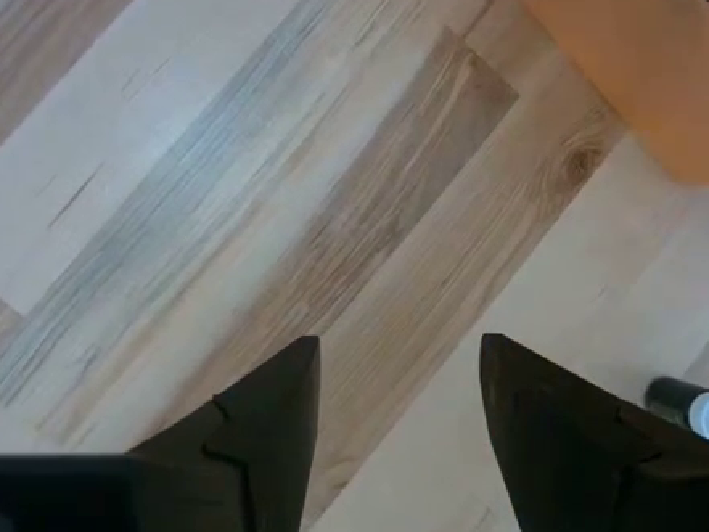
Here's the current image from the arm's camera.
Q: Please report the distance between the lens and point (489, 407).
[a] 23 millimeters [b] 99 millimeters [c] 11 millimeters [d] 48 millimeters
A: b
Q: which one closer to camera, point (425, 433) or point (549, 428)?
[a] point (549, 428) [b] point (425, 433)
A: a
Q: Straight-line distance, point (159, 63) to point (367, 232)?
[a] 97 millimeters [b] 184 millimeters
A: a
